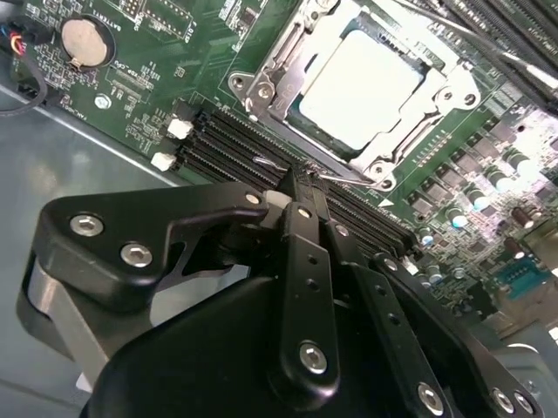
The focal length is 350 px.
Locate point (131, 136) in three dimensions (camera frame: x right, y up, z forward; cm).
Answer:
(-7.7, 3.8, 18.2)

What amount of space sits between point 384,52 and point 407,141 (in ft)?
0.145

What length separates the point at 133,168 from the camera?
7.09 inches

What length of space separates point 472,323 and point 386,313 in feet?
0.587

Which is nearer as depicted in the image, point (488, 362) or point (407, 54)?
point (488, 362)

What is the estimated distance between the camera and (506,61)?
5.89 inches

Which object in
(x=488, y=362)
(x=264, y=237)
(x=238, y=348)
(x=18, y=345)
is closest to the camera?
(x=238, y=348)

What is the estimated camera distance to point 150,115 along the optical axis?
175 millimetres

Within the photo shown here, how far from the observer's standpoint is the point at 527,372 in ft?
0.578

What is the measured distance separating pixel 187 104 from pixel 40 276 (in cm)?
10.5

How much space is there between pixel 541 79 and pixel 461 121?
3.5 cm

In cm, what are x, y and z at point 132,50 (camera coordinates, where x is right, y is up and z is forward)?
(-6.7, 7.3, 15.8)

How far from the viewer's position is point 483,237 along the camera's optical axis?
20.3 cm

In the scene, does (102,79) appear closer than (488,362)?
No

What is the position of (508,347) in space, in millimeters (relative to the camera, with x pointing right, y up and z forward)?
(133, -81, 197)

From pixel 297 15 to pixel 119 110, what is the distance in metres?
0.099

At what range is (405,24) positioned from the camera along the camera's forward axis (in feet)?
0.473

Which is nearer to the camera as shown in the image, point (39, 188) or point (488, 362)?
point (488, 362)

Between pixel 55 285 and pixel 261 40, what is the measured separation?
12.9 centimetres

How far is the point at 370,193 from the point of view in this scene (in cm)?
19.2

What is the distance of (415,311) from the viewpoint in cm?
10.2

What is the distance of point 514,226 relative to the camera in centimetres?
19.8

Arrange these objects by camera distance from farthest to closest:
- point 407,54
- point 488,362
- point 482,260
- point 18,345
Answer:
point 18,345 → point 482,260 → point 407,54 → point 488,362
